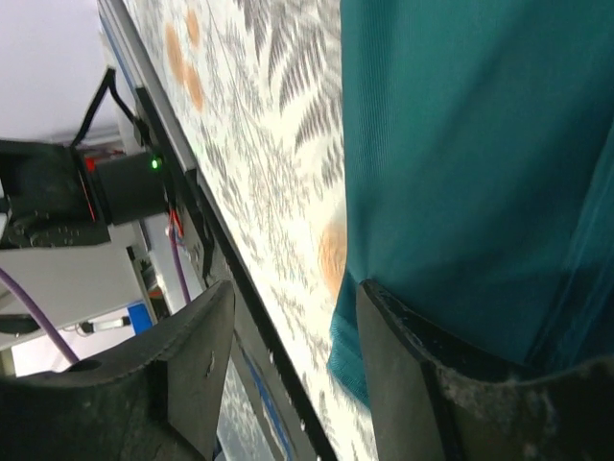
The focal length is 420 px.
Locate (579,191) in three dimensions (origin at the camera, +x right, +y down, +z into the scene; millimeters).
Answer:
(50, -7, 77)

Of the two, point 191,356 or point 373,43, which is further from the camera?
point 373,43

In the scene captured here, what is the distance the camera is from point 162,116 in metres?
0.373

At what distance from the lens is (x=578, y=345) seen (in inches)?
3.33

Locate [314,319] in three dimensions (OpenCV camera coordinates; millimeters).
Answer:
(3, 44, 207)

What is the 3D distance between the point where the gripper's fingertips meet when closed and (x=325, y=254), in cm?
3.2

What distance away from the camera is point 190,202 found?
353 millimetres

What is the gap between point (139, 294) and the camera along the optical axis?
7.292 feet

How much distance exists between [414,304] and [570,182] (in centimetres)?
6.1

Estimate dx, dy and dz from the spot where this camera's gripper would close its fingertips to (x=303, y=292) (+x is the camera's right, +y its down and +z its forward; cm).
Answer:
(0.2, 1.1, 6.0)

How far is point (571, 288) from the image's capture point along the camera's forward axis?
83 mm

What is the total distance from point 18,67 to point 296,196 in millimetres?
568

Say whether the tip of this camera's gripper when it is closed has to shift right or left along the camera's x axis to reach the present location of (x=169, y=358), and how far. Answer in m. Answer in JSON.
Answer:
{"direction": "left", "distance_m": 0.021}

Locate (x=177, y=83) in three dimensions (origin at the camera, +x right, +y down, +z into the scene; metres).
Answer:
(-0.095, -0.108, 0.303)

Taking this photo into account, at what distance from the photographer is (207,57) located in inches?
9.11

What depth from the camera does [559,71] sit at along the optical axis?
74mm

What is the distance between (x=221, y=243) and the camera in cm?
33.4

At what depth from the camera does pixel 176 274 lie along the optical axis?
61.8 cm

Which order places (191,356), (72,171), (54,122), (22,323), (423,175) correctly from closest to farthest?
(191,356)
(423,175)
(72,171)
(54,122)
(22,323)

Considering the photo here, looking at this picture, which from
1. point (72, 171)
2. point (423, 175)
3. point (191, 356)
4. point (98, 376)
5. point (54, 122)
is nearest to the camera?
point (98, 376)

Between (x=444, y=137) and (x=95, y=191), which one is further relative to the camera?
(x=95, y=191)

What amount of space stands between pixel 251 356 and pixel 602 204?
301 millimetres

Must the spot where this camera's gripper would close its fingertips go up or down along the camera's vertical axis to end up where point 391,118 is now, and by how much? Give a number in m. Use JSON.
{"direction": "up", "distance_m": 0.051}

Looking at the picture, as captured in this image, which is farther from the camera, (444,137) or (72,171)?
(72,171)

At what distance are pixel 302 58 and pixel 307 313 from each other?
0.123m

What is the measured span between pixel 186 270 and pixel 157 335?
0.393 meters

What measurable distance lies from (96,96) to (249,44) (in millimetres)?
235
